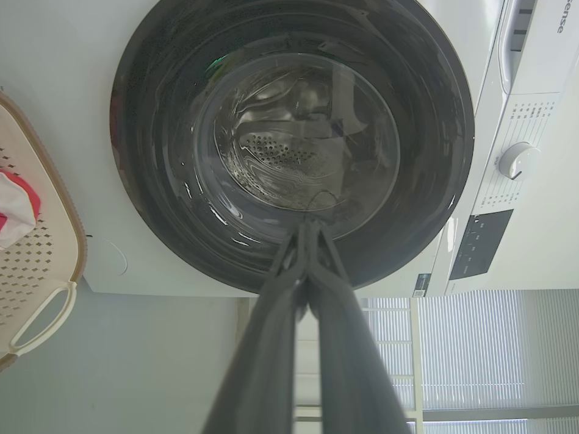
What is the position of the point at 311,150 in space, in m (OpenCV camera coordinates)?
(0.034, -0.105, 0.468)

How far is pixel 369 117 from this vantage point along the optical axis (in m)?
0.419

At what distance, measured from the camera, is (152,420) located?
95.6 cm

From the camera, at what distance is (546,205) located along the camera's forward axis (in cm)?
48.2

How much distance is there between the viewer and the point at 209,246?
0.512m

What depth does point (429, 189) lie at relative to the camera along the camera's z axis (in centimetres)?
41.7

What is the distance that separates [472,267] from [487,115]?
1.009ft

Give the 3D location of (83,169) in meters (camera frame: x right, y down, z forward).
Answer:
(-0.326, -0.076, 0.497)

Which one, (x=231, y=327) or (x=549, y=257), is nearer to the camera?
(x=549, y=257)

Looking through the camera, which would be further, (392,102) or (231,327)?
(231,327)

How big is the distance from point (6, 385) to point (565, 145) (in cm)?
99.0

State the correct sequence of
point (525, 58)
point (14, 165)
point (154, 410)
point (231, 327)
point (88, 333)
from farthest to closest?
point (231, 327)
point (154, 410)
point (88, 333)
point (14, 165)
point (525, 58)

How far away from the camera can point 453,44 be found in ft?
1.099

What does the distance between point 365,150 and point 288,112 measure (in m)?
0.129

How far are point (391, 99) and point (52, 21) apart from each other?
17.27 inches

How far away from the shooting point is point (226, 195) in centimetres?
52.2

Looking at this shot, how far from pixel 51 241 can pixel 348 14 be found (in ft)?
1.731

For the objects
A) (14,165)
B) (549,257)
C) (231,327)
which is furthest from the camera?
(231,327)

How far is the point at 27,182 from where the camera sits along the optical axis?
1.439ft

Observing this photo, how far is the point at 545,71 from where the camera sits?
352mm

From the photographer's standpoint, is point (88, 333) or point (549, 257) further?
point (88, 333)

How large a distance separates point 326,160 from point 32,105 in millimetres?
433

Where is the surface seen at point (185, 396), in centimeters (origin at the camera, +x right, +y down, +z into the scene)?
(-39.3, 67.8, 117.2)
